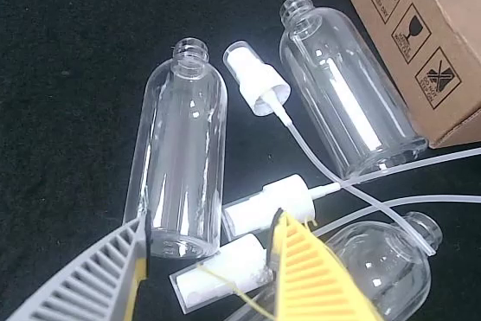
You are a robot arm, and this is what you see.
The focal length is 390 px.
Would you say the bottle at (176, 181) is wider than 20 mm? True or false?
true
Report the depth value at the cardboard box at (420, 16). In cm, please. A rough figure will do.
21 cm
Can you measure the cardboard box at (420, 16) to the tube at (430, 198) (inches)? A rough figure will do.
4 in
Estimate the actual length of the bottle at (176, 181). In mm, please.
113 mm
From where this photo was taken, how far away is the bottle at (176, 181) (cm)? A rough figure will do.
18 cm
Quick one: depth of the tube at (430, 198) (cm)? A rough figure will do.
21 cm
